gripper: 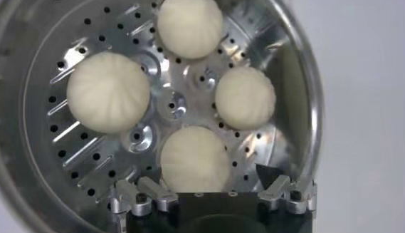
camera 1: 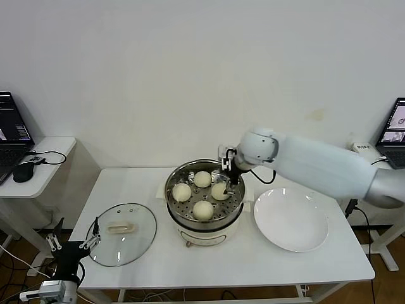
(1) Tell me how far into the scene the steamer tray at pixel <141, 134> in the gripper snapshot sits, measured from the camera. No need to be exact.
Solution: 25 centimetres
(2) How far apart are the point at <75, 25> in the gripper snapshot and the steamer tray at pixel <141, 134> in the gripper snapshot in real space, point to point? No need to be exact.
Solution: 13 centimetres
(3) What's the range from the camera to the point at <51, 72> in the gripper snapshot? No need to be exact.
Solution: 22 centimetres
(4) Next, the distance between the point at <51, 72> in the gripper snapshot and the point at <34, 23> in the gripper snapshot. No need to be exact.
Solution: 5 centimetres
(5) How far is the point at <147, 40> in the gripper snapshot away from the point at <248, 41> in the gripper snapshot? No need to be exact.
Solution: 12 centimetres
